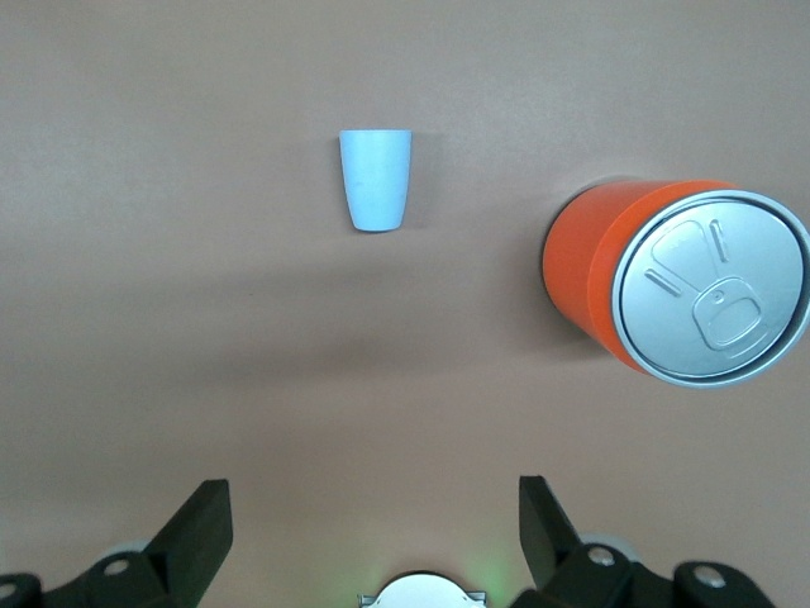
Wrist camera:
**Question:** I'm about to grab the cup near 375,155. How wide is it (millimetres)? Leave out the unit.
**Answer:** 68

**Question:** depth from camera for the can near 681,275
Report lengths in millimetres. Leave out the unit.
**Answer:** 395

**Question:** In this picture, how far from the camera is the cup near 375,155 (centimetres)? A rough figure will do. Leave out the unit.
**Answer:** 50

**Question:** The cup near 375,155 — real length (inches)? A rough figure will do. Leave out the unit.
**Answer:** 4

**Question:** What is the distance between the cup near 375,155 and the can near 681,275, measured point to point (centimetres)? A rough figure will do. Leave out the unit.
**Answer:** 31

